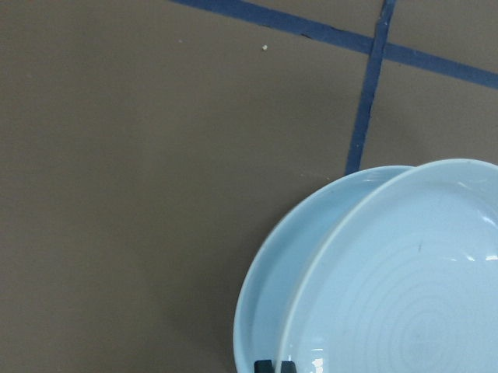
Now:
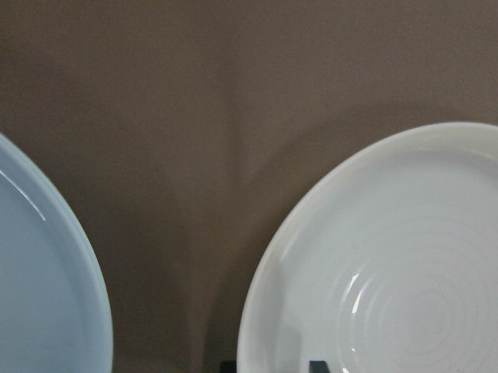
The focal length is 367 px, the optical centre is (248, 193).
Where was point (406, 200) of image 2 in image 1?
out of view
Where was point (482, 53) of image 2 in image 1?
out of view
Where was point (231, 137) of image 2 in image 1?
out of view
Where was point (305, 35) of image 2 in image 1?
out of view
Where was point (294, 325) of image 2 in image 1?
out of view
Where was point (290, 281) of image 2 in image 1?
out of view
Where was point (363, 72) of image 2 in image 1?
out of view
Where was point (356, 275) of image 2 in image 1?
out of view
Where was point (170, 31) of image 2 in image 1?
out of view
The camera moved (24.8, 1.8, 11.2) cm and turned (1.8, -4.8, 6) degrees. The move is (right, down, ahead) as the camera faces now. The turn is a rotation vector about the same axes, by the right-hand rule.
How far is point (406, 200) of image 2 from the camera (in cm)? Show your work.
Match in image 1: out of view, so can't triangulate
Depth ≈ 15.6 cm
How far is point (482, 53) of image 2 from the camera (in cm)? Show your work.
Match in image 1: out of view, so can't triangulate
Depth ≈ 16.6 cm
